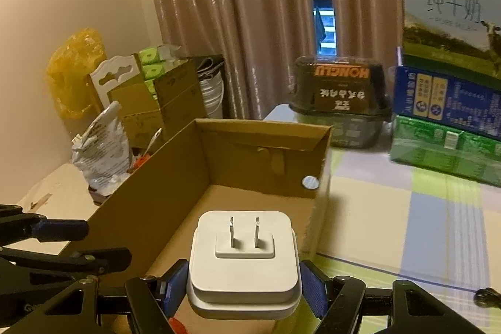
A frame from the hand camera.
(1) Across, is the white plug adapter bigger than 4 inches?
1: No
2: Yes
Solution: 1
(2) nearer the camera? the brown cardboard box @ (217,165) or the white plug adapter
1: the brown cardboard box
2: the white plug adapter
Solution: 2
